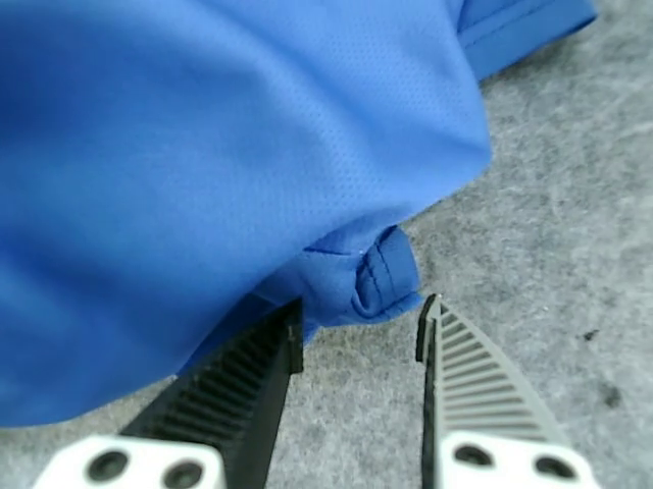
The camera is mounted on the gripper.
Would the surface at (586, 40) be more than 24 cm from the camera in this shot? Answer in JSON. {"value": false}
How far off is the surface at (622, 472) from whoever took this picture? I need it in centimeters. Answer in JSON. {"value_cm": 15.8}
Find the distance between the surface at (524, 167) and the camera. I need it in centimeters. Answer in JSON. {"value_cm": 14.7}
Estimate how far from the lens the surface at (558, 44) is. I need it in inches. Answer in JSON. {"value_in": 5.7}
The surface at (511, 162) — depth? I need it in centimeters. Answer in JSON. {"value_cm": 14.6}
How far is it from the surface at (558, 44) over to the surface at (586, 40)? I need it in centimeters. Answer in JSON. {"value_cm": 0.9}
